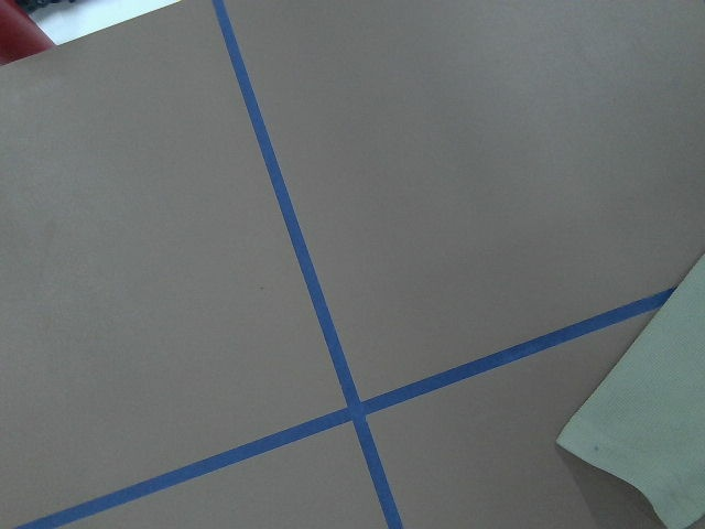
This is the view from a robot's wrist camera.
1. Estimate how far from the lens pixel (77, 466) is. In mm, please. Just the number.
382
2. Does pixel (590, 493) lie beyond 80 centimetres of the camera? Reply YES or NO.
NO
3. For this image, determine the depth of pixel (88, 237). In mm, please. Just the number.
425
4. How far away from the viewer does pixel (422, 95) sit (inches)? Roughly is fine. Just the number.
17
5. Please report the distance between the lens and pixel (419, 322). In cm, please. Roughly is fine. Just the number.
39
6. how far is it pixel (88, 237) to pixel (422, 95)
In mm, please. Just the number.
303
